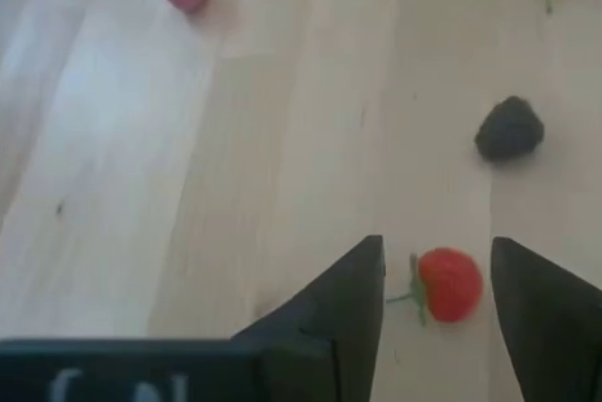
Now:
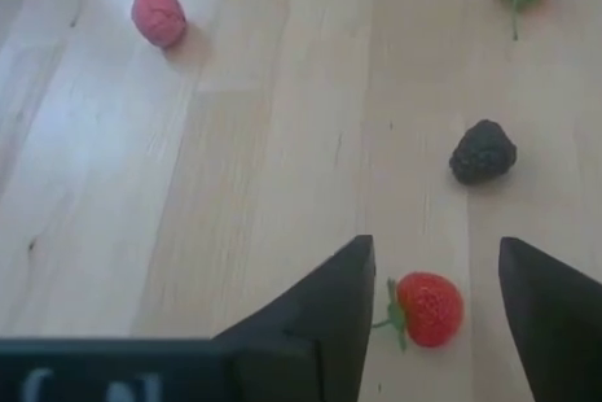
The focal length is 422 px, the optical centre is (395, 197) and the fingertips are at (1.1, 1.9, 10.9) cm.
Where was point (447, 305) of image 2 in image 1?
[466, 281]
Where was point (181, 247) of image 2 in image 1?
[204, 217]
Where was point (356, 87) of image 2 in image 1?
[380, 58]
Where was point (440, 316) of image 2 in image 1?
[460, 292]
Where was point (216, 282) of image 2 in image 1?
[238, 253]
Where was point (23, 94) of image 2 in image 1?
[48, 55]
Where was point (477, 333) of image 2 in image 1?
[493, 311]
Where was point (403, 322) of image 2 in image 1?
[423, 297]
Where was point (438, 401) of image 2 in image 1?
[454, 375]
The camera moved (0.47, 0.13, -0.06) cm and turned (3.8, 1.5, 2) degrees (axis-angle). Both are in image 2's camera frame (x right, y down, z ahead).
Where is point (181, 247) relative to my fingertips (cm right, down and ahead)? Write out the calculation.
Match in image 1: (204, 217)
Lens distortion: small
With the camera's turn undone = (204, 217) rotated by (-3.8, -1.5, -2) degrees = (191, 253)
Parallax in x = 191 - 181 = 10 px
Pixels from centre = 191 - 395 = -204 px
Depth = (focal length * move right - pixels from centre * move ahead) / parallax = (422 * 0.47 - (-204) * (-0.06)) / 10 = (198.34 - 12.24) / 10 = 186.1 / 10 = 18.6 cm
Right of the camera = (x - centre x) * depth / focal length = (181 - 395) * 18.6 / 422 = -9.4 cm
Down from the camera = (y - centre y) * depth / focal length = (247 - 197) * 18.6 / 422 = 2.2 cm
Offset = (right, down, depth) - fingertips = (-9.4, 2.2, 18.6) - (1.1, 1.9, 10.9) = (-10.5, 0.3, 7.7) cm
If I closed now, would that point be between the fingertips? no
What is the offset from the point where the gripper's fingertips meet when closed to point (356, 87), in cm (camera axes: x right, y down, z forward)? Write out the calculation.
Match in image 1: (380, 58)
Lens distortion: small
With the camera's turn undone = (380, 58) rotated by (-3.8, -1.5, -2) degrees = (365, 89)
Parallax in x = 365 - 356 = 9 px, too small to triangulate
Depth: about 20.5 cm
Right of the camera = (x - centre x) * depth / focal length = (356 - 395) * 20.5 / 422 = -1.9 cm
Down from the camera = (y - centre y) * depth / focal length = (87 - 197) * 20.5 / 422 = -5.3 cm
Offset = (right, down, depth) - fingertips = (-1.9, -5.3, 20.5) - (1.1, 1.9, 10.9) = (-3.0, -7.2, 9.6) cm
If I closed now, would that point be between the fingertips? no
